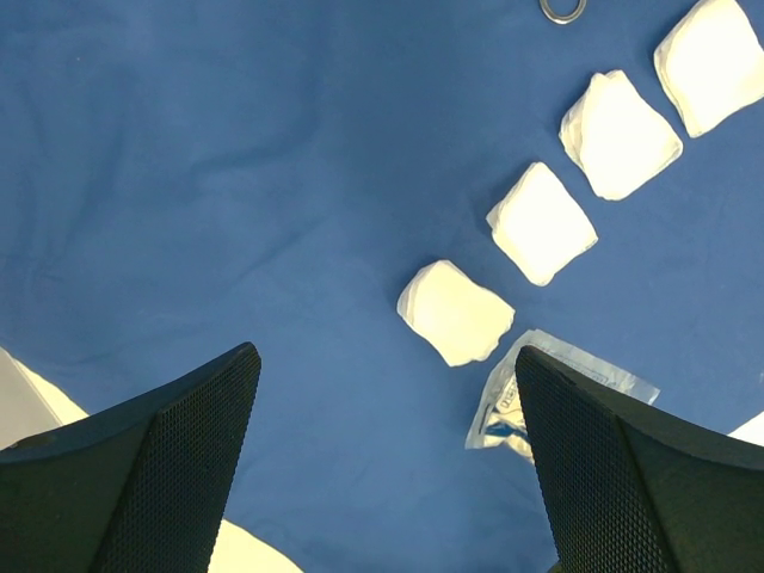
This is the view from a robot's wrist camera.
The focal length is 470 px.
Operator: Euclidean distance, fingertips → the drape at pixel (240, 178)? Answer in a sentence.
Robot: The gap between the jaw tips and the drape at pixel (240, 178) is about 19.7 centimetres.
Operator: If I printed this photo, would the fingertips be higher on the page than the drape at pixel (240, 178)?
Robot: No.
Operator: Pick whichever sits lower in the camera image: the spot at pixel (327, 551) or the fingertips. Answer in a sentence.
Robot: The spot at pixel (327, 551) is lower in the camera image.
